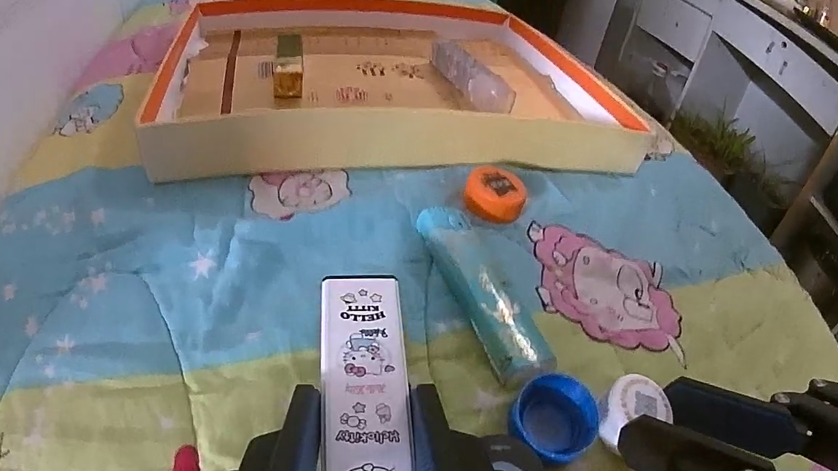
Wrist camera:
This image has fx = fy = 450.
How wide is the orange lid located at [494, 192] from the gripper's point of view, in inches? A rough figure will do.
1
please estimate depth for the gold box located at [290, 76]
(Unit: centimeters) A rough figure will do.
25
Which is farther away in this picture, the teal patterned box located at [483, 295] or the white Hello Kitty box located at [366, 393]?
teal patterned box
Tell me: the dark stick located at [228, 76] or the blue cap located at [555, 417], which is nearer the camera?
blue cap
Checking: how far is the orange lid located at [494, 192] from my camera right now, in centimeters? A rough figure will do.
20
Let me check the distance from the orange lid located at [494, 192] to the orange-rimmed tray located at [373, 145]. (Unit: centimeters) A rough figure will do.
6
